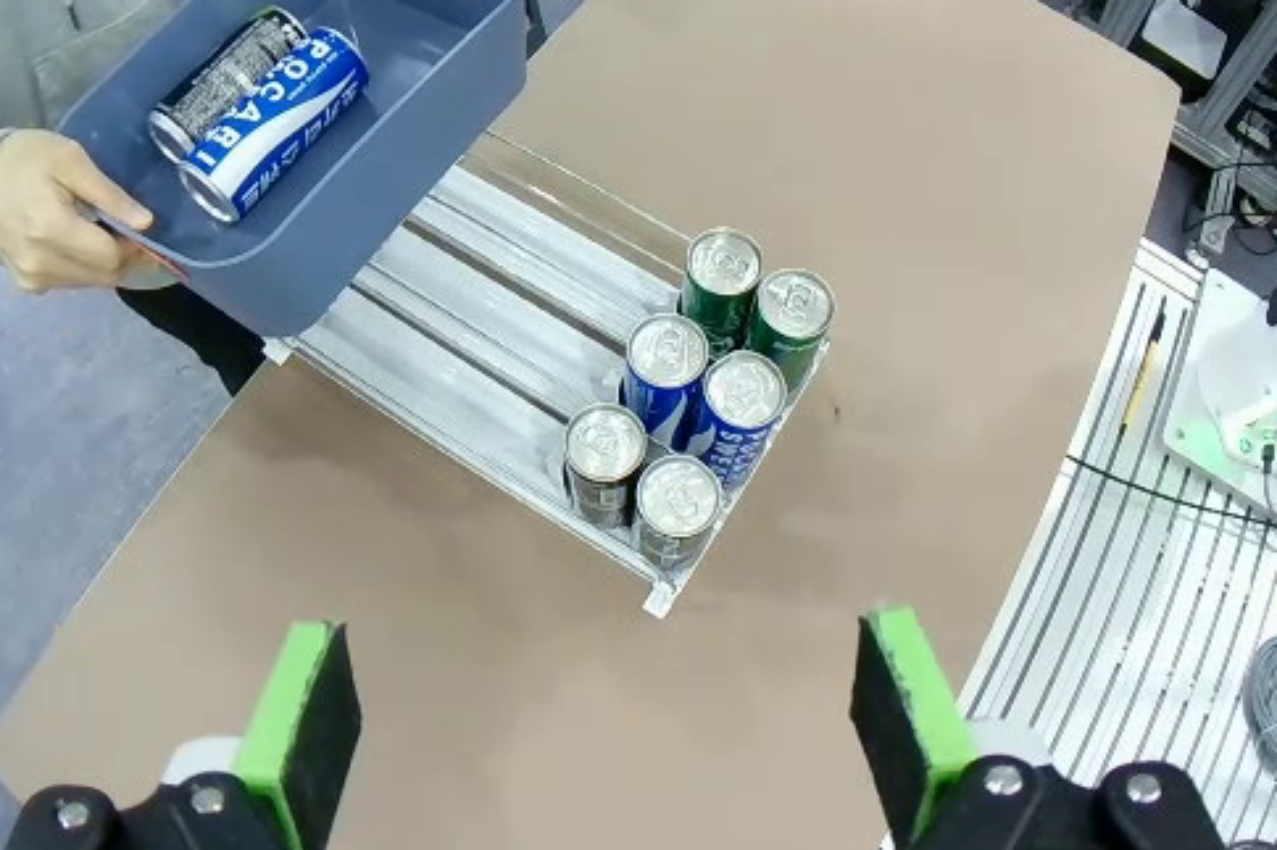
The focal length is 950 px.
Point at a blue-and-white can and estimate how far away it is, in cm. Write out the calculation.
Pixel: (741, 411)
Edge pixels: (701, 401), (769, 435)
Size in pixels = √((769 − 701)² + (435 − 401)²) = 76 px
True size ≈ 4.7 cm
Distance = focal length × true size / size in pixels = 950 × 4.7 / 76 = 58.8 cm
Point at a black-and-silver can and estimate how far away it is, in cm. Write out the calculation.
Pixel: (606, 448)
Edge pixels: (565, 459), (637, 471)
Size in pixels = √((637 − 565)² + (471 − 459)²) = 73 px
True size ≈ 4.5 cm
Distance = focal length × true size / size in pixels = 950 × 4.5 / 73 = 58.6 cm
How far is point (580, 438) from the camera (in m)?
0.587
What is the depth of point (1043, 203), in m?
0.823
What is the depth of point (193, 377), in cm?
170.4
